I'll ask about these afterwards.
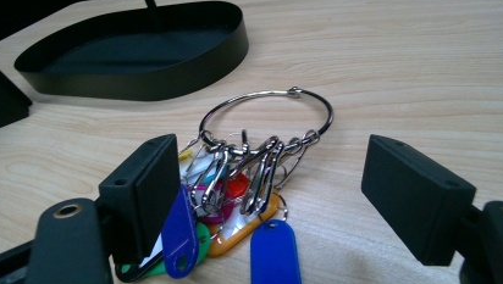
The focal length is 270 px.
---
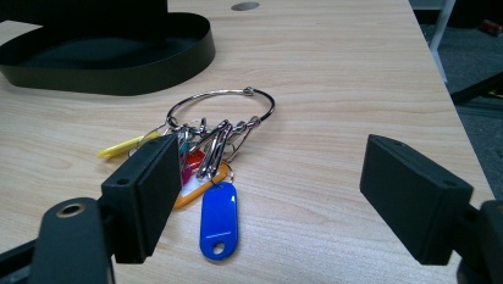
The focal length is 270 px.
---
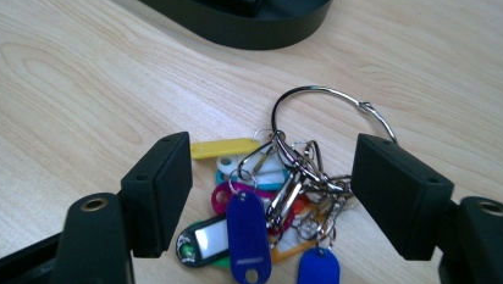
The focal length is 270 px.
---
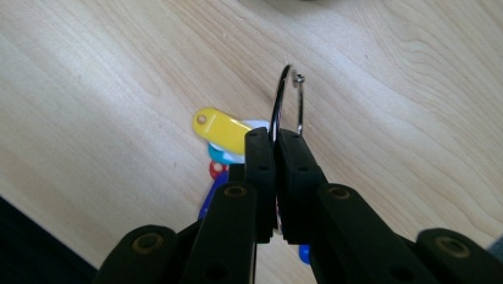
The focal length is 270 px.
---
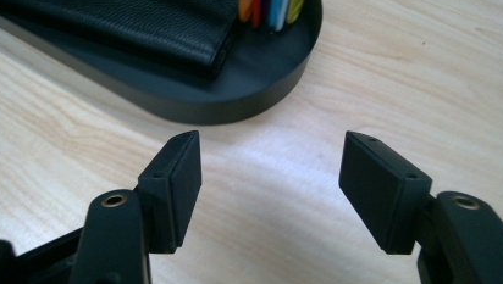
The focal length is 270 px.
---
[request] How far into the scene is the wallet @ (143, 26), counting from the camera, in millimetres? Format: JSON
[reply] {"estimate_mm": 172}
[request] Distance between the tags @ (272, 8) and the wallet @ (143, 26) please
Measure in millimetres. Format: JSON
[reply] {"estimate_mm": 88}
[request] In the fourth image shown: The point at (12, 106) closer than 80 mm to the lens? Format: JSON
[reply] {"estimate": false}
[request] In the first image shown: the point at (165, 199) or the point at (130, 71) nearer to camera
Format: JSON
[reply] {"estimate": "point at (165, 199)"}
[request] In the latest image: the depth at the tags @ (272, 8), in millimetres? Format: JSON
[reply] {"estimate_mm": 183}
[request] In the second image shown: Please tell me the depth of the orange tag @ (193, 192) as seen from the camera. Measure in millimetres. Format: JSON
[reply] {"estimate_mm": 165}
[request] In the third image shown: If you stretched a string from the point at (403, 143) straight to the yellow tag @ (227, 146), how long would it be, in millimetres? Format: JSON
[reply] {"estimate_mm": 128}
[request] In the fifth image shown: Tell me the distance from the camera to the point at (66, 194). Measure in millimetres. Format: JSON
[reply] {"estimate_mm": 148}
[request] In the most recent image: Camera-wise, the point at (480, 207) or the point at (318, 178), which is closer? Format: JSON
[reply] {"estimate": "point at (480, 207)"}
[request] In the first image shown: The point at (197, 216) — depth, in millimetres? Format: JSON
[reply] {"estimate_mm": 134}
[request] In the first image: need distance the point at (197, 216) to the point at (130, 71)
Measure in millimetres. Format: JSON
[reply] {"estimate_mm": 226}
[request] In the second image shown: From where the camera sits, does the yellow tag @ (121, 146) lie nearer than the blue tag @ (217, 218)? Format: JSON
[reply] {"estimate": false}
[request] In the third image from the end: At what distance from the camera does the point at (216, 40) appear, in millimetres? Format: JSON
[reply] {"estimate_mm": 204}
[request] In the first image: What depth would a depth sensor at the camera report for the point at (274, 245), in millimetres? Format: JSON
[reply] {"estimate_mm": 120}
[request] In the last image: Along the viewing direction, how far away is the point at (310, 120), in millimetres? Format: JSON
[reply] {"estimate_mm": 175}
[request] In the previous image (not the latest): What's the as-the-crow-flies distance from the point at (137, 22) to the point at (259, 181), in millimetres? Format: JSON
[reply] {"estimate_mm": 154}
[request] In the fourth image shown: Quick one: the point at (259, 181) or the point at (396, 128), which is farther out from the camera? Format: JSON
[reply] {"estimate": "point at (396, 128)"}
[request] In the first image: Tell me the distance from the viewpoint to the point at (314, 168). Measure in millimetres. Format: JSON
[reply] {"estimate_mm": 152}
